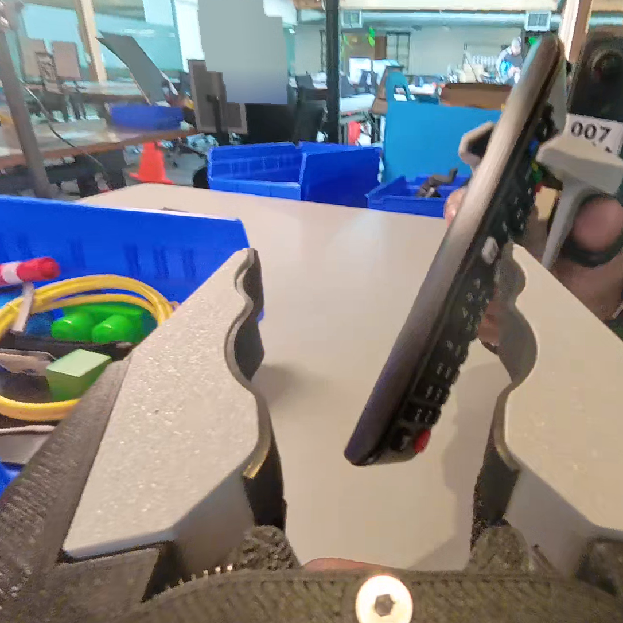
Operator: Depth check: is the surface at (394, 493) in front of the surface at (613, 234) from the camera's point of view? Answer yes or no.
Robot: No.
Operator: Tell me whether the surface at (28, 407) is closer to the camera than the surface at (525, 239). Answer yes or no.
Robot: No.
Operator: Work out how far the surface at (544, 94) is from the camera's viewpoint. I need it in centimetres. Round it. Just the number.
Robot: 15
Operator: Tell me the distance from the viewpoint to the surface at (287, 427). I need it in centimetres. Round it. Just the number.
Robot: 30
